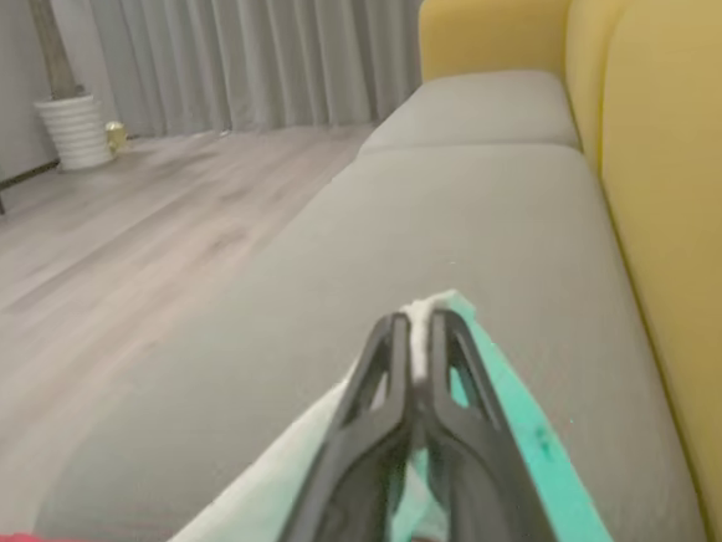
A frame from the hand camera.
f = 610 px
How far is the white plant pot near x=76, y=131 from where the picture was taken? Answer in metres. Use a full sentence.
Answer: The white plant pot near x=76, y=131 has a depth from the camera of 3.35 meters.
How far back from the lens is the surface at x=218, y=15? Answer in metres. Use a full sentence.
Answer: The depth of the surface at x=218, y=15 is 3.72 meters.
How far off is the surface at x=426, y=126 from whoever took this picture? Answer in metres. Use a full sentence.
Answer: The estimated depth of the surface at x=426, y=126 from the camera is 1.65 meters.
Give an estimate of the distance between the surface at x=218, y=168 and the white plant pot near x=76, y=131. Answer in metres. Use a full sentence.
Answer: In the real scene, the surface at x=218, y=168 and the white plant pot near x=76, y=131 are separated by 0.86 meters, point to point.
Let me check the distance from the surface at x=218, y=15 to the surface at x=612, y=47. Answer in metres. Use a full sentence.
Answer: The real-world distance between the surface at x=218, y=15 and the surface at x=612, y=47 is approximately 3.08 meters.
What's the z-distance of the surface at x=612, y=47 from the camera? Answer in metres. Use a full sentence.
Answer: The surface at x=612, y=47 appears at a camera distance of 1.17 meters.
